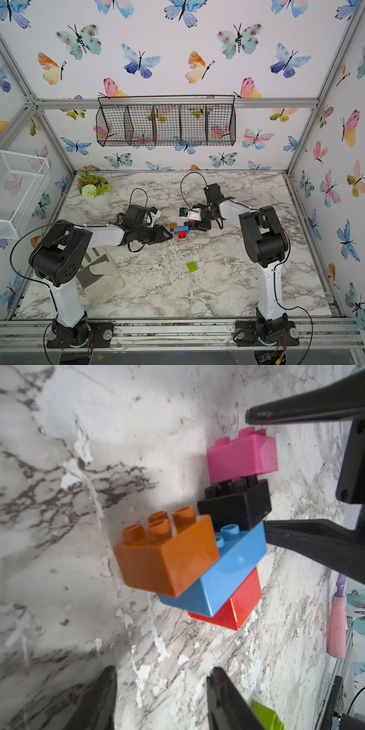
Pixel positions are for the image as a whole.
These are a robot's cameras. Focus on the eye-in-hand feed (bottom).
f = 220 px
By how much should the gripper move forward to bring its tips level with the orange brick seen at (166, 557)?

0.005 m

